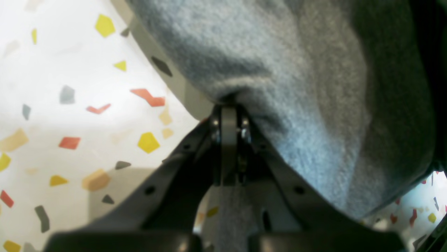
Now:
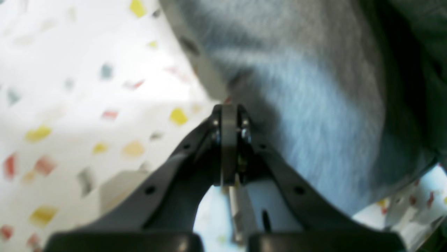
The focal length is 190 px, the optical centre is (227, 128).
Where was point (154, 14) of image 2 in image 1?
[123, 34]
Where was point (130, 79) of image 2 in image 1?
[93, 104]
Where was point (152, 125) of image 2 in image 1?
[118, 152]
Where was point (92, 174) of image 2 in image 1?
[51, 207]
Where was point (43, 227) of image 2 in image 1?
out of view
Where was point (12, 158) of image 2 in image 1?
out of view
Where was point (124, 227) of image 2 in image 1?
on the gripper
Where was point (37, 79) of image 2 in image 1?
out of view
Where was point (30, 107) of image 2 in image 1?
out of view
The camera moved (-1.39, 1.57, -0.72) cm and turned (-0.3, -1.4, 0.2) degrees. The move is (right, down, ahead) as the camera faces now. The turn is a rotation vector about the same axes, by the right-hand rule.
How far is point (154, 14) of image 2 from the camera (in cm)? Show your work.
In image 1: (123, 34)
Lens distortion: small
Without the rotation = (123, 34) rotated by (0.3, 1.4, -0.2) degrees = (128, 34)
Disparity in x = 128 - 154 = -26 px
Pixels from centre = 128 - 227 = -99 px
Depth = (focal length × move right - pixels from centre × move ahead) / disparity = (190 × (-1.39) - (-99) × (-0.72)) / (-26) = (-264.1 - 71.28) / (-26) = -335.38 / (-26) = 12.9 cm
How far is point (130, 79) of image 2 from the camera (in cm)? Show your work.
In image 1: (93, 104)
Lens distortion: small
Without the rotation = (93, 104) rotated by (0.3, 1.4, -0.2) degrees = (100, 104)
Disparity in x = 100 - 130 = -30 px
Pixels from centre = 100 - 227 = -127 px
Depth = (focal length × move right - pixels from centre × move ahead) / disparity = (190 × (-1.39) - (-127) × (-0.72)) / (-30) = (-264.1 - 91.44) / (-30) = -355.54 / (-30) = 11.9 cm
